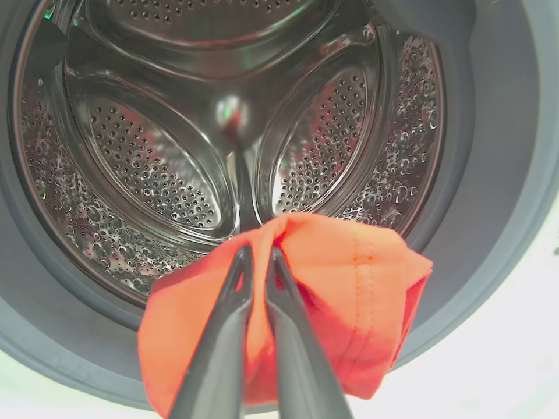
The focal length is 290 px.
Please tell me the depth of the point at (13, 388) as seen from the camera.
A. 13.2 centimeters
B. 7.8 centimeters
A.
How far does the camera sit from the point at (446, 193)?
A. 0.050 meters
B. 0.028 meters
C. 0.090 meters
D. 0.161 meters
D.
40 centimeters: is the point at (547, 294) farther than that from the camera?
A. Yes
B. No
B.
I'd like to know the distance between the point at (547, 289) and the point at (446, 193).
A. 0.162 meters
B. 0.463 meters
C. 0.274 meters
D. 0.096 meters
D.
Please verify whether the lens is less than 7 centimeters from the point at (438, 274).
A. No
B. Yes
A.
